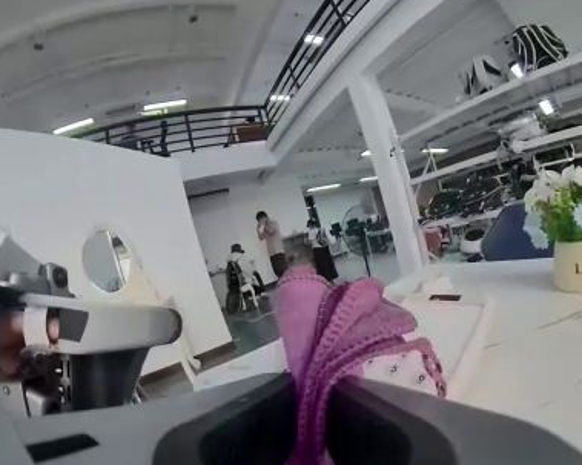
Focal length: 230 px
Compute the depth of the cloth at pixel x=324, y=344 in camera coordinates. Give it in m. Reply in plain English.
The cloth at pixel x=324, y=344 sits about 0.08 m away.
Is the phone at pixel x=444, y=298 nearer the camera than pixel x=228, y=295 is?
yep
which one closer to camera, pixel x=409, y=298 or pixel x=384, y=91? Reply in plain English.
Pixel x=409, y=298, by the look of it.
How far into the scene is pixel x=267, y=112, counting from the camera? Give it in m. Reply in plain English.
4.67 m or so.
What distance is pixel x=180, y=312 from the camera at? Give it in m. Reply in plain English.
Depth: 2.11 m.
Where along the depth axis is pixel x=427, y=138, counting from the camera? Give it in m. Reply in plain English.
That's 2.16 m.
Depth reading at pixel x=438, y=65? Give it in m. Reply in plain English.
Looks like 2.33 m.
